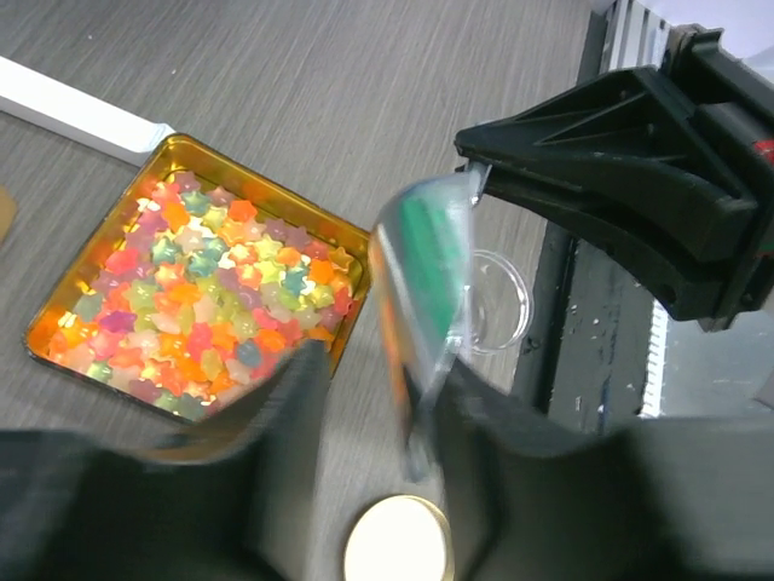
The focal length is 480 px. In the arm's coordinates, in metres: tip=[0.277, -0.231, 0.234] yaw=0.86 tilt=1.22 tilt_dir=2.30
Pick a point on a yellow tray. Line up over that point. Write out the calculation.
Yellow tray: at (182, 154)
Going straight down, the gripper lands at: (377, 351)
Offset right in the image ≈ -0.087 m
Offset up in the image ≈ 0.175 m
Image right, in the arm's axes = (cos(yaw), sin(yaw)) = (cos(0.86), sin(0.86)) = (0.652, 0.758)
Image up, in the arm's axes = (-sin(yaw), cos(yaw)) = (-0.758, 0.652)
Move = offset right × image right + offset up × image up = -0.087 × (0.652, 0.758) + 0.175 × (-0.758, 0.652) = (-0.189, 0.048) m
New position = tip + move = (0.277, -0.231) + (-0.189, 0.048) = (0.088, -0.183) m
Length of the move = √((-0.189)² + 0.048²) = 0.195 m
Already lined up (within 0.02 m)? 0.195 ≥ 0.02, so no
